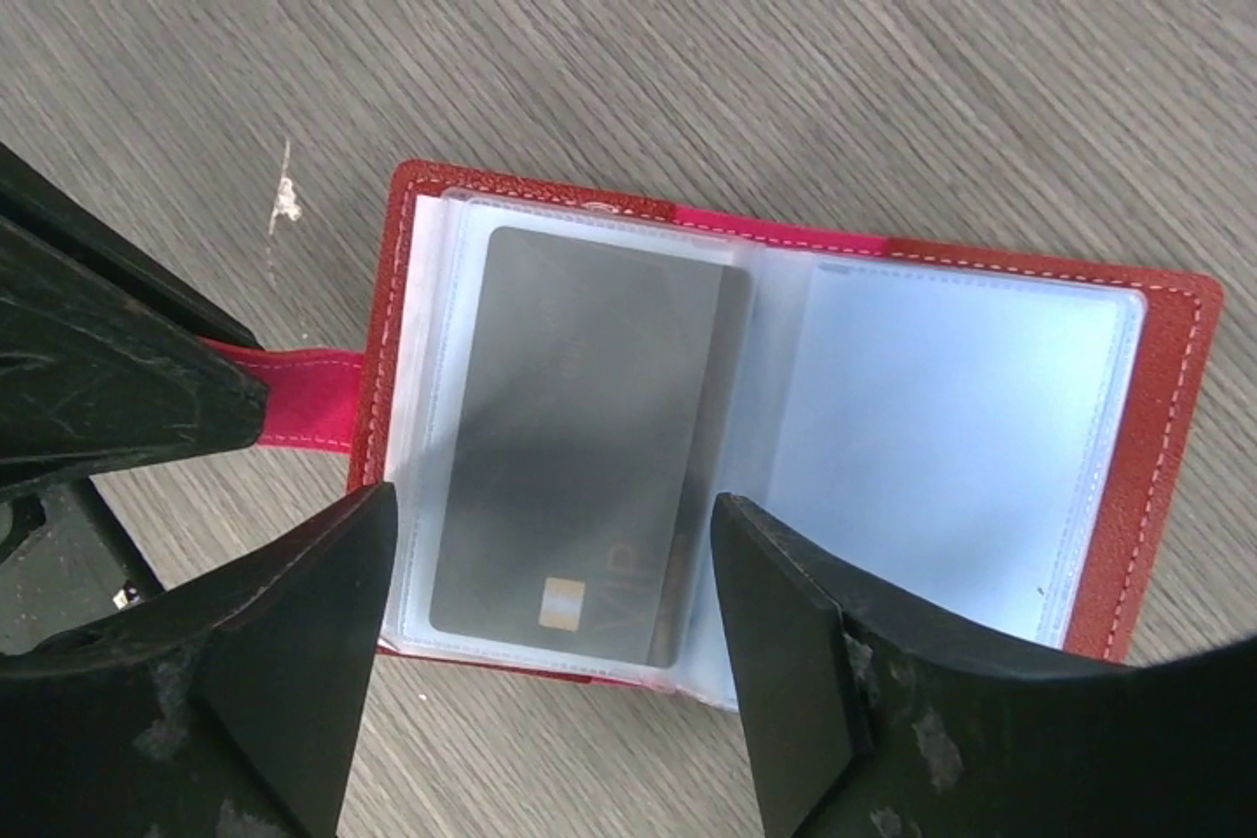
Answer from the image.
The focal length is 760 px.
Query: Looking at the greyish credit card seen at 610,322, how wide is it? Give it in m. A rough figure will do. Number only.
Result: 0.05
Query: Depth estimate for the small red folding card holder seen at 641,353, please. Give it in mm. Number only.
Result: 151
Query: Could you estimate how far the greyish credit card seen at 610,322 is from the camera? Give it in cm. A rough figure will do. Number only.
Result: 15
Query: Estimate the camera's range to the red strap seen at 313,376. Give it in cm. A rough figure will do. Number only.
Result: 14
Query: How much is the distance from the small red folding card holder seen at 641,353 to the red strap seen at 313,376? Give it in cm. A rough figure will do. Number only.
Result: 6
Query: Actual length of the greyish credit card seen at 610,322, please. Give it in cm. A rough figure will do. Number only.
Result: 8
